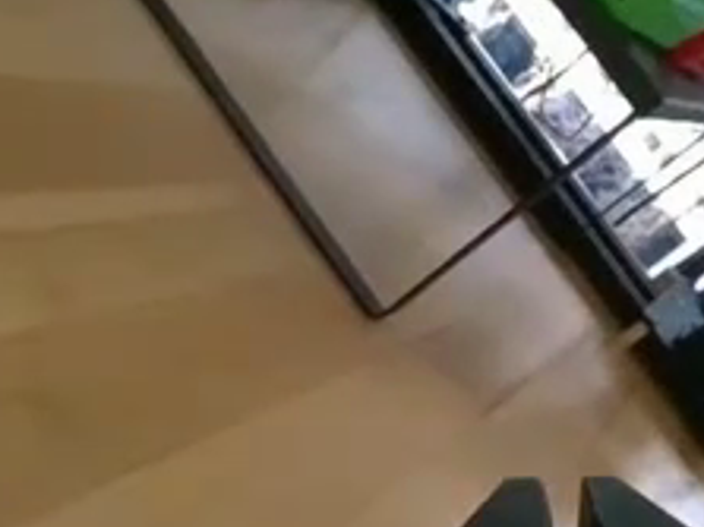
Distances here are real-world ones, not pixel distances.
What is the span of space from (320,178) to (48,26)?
0.143 meters

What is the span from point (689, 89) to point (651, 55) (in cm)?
2.6

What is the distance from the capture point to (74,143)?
14.33 inches

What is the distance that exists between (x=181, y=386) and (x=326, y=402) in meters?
0.071

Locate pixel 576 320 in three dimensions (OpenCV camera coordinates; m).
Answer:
(0.147, 0.037, 0.655)

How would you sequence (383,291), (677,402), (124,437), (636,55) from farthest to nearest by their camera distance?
(677,402)
(383,291)
(636,55)
(124,437)

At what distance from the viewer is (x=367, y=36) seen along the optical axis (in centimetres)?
68.6

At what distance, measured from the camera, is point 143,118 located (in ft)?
1.343

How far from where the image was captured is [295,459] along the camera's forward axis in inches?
13.40

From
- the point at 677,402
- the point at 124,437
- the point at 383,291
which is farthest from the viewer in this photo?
the point at 677,402

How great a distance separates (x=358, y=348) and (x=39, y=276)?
0.149 m

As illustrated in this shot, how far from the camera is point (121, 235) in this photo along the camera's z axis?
0.350m

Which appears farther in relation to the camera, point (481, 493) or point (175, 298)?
point (481, 493)

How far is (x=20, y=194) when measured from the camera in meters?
0.326

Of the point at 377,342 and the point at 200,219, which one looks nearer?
the point at 200,219

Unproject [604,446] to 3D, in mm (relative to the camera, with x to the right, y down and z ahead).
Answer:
(142, 103, 558)

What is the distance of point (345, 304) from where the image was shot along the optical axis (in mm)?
435

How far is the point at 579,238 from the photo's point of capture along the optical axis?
74.0 centimetres

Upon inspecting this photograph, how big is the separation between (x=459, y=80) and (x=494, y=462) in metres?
0.388

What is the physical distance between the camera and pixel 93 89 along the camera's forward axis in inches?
15.56

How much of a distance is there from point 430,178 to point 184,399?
32.1cm

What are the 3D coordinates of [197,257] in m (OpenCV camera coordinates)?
(-0.054, -0.002, 0.376)

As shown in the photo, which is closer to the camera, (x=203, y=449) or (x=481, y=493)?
(x=203, y=449)
